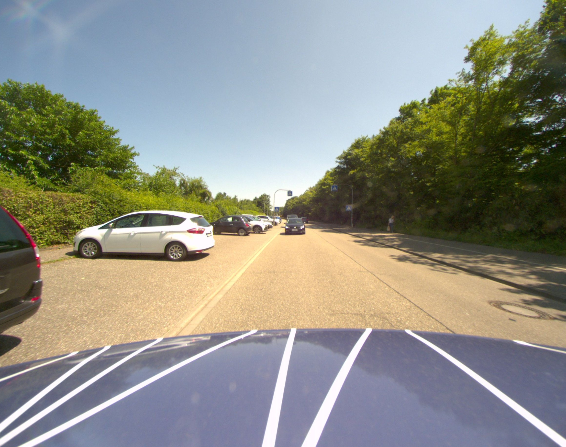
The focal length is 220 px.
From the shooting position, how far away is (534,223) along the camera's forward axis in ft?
31.3

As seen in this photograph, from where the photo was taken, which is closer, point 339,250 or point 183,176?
point 339,250

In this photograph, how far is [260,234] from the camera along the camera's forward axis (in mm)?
19923

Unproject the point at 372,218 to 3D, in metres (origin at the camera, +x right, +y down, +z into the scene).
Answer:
(11.92, -0.70, 28.92)

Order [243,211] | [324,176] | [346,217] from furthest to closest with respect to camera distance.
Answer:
[324,176] → [346,217] → [243,211]

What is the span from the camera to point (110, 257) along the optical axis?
23.8 feet

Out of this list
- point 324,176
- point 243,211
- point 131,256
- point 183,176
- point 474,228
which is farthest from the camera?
point 324,176

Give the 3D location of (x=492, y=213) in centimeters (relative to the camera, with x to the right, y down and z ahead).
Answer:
(1199, -56, 1212)

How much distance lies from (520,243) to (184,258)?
45.3 feet

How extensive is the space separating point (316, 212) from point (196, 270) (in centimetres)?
7090

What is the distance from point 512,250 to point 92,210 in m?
18.2

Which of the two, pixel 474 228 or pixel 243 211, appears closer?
pixel 474 228

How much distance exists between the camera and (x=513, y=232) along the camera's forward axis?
1047 centimetres

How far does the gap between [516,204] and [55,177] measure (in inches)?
1033

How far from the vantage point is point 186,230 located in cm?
736

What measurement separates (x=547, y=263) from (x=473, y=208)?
7164mm

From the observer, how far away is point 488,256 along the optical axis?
8692 millimetres

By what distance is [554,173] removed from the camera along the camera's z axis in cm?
947

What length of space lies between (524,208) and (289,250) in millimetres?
12167

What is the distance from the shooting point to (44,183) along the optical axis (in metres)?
12.9

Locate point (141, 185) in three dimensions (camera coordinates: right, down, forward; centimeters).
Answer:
(-1348, -369, 2202)

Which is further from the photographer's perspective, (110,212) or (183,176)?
(183,176)

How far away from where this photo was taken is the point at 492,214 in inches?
469
